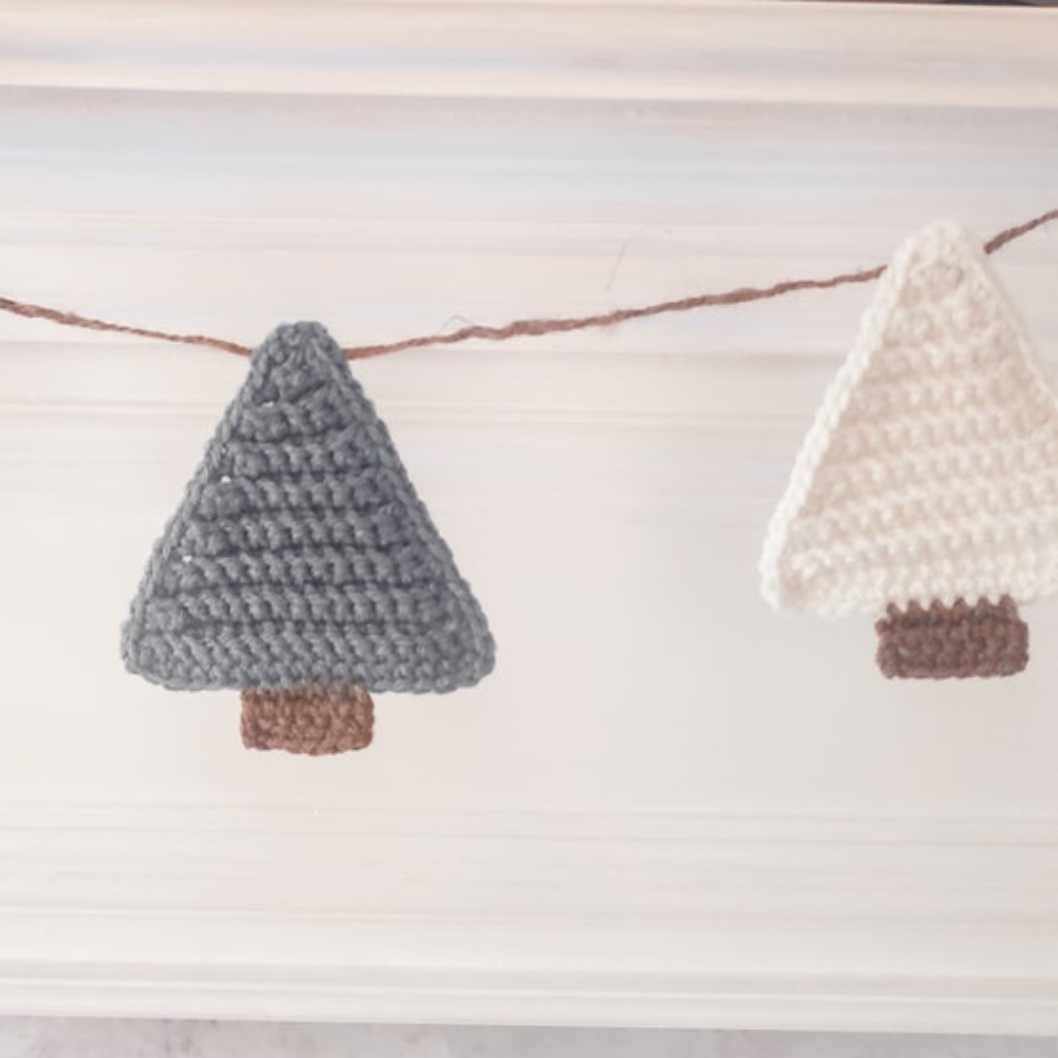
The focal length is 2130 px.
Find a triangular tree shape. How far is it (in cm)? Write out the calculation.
Position in the image: (303, 564)
Edges: (280, 328), (326, 750)
Size in pixels = sqrt((326 - 280)^2 + (750 - 328)^2) = 424 px
Real size: about 11.4 cm
Distance from the camera = focal length * real size / size in pixels = 2130 * 11.4 / 424 = 57.3 cm
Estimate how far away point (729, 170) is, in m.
0.624
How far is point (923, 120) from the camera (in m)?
0.615
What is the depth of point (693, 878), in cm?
72.5
